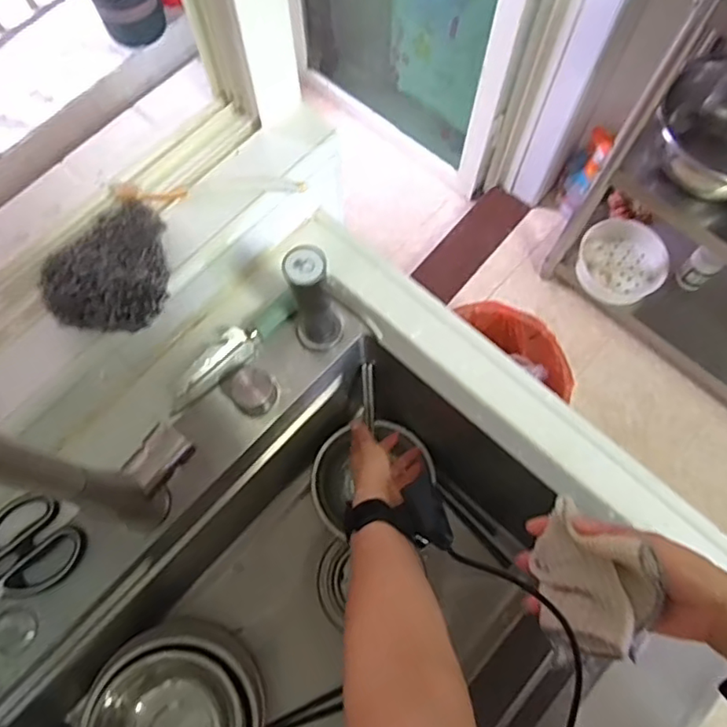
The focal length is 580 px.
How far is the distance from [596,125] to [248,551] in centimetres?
130.8

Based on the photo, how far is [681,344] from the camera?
155.7cm

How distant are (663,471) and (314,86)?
1562mm

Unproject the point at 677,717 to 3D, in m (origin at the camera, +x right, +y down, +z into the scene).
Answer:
(0.271, 0.305, 0.488)

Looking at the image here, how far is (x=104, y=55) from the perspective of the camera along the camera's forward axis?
1.81 meters

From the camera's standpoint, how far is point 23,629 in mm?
511

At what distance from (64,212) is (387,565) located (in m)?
0.49

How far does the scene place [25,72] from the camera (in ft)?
5.74

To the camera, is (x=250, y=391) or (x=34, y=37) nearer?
(x=250, y=391)

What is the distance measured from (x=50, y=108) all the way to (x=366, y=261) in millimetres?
1555

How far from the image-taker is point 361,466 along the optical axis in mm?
603

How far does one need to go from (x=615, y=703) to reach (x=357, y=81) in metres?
1.83

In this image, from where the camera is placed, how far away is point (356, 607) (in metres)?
0.42

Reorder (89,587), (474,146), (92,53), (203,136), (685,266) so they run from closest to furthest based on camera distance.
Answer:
(89,587)
(203,136)
(685,266)
(474,146)
(92,53)

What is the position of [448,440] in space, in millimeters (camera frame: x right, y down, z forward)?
(113, 103, 768)

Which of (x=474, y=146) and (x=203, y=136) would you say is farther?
(x=474, y=146)

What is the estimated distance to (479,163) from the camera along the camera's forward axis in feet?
5.41

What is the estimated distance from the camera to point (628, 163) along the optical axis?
1.19m

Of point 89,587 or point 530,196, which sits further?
point 530,196

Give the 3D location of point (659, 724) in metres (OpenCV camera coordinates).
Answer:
(0.257, 0.313, 0.491)

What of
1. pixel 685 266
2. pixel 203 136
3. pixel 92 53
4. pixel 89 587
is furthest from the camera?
pixel 92 53

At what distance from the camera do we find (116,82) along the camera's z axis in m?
1.81

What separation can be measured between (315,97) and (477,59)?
0.68 meters
